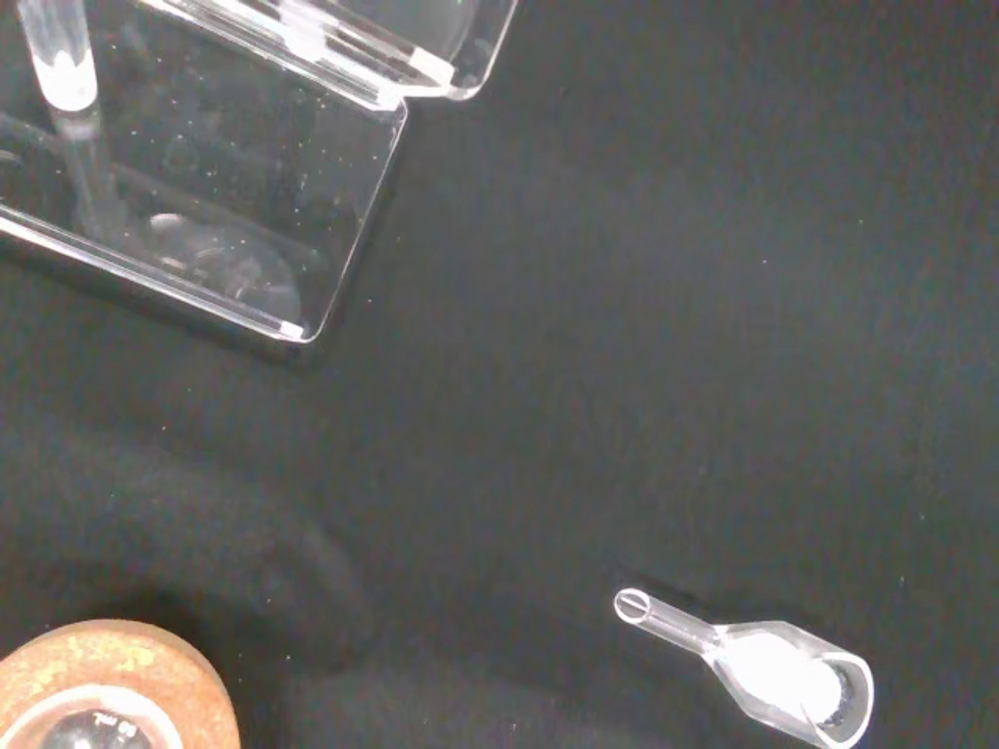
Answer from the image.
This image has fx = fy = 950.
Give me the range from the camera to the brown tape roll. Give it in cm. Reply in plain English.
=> The camera's distance to the brown tape roll comes out to 26.1 cm.
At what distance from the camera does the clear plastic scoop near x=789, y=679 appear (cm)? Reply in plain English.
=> The photo places the clear plastic scoop near x=789, y=679 at a depth of 34.1 cm.
